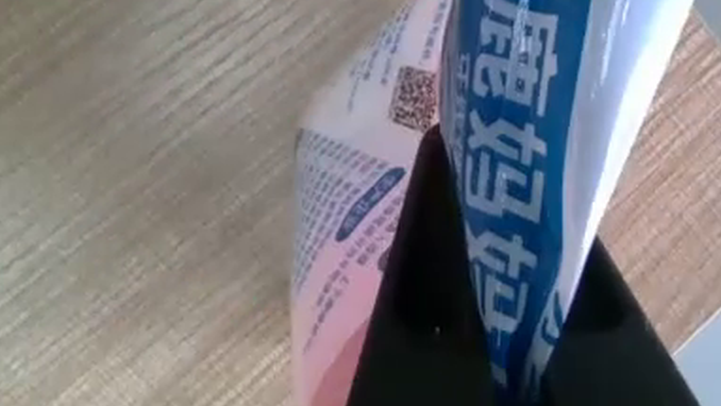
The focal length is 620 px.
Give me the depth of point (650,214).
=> Roughly 8.9 in from the viewpoint.
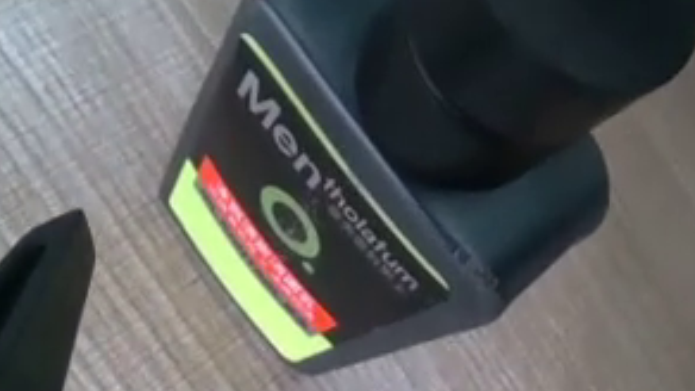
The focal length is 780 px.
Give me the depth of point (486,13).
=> Roughly 3.4 in from the viewpoint.
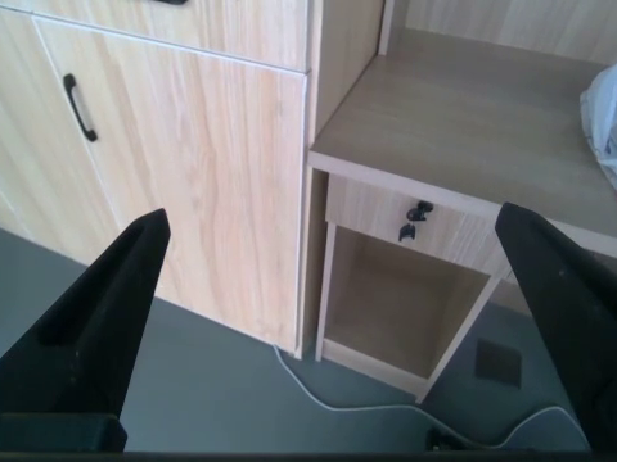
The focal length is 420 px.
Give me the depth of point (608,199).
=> Roughly 22.2 in from the viewpoint.
